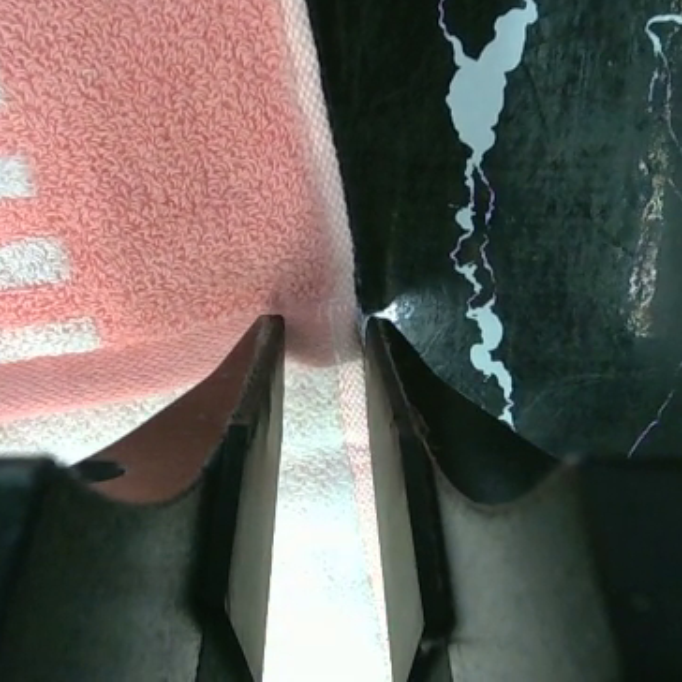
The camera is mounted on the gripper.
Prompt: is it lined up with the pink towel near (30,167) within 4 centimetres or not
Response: no

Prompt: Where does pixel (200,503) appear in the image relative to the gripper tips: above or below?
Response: below

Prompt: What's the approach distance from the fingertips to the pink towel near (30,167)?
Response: 1.7 centimetres

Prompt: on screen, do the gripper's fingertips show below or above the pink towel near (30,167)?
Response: below

